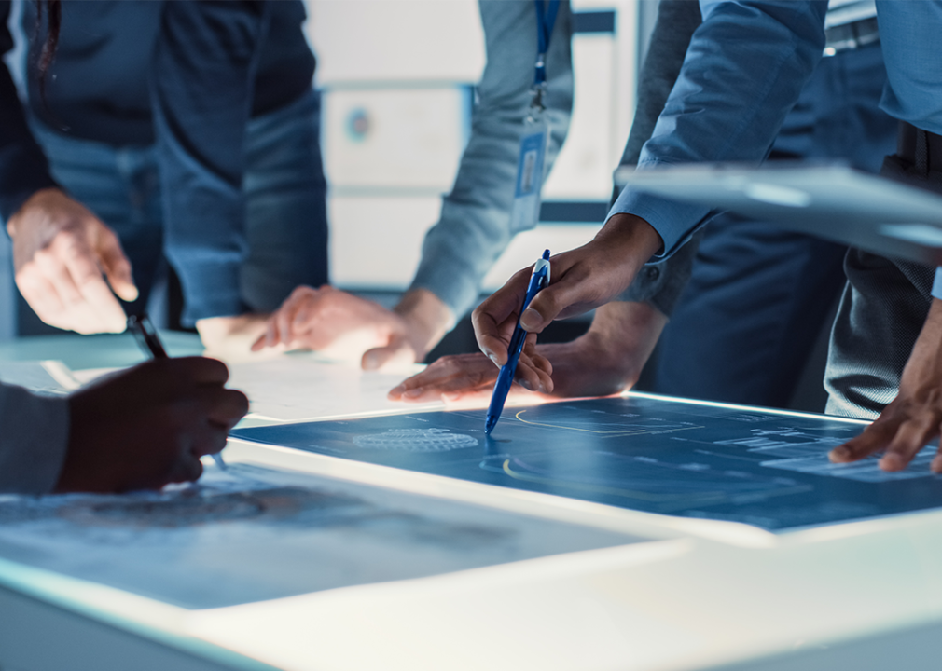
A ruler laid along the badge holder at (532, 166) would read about 13.9 cm.
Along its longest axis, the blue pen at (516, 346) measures 13.6 cm.
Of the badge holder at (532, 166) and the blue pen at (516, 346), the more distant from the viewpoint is the badge holder.
